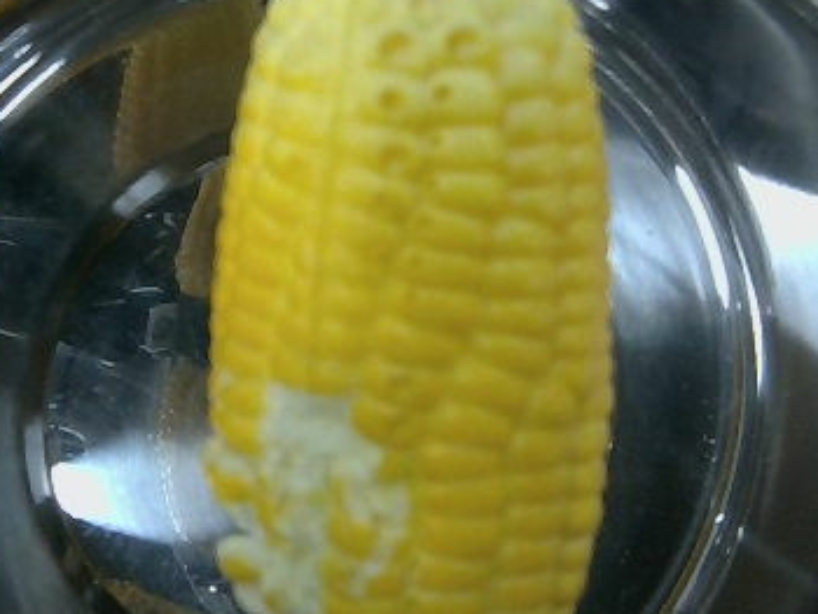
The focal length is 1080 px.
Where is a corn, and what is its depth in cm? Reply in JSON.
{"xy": [405, 461], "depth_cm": 10.6}
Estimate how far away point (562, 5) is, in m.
0.11
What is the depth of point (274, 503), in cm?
11.0
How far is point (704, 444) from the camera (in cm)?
22.6
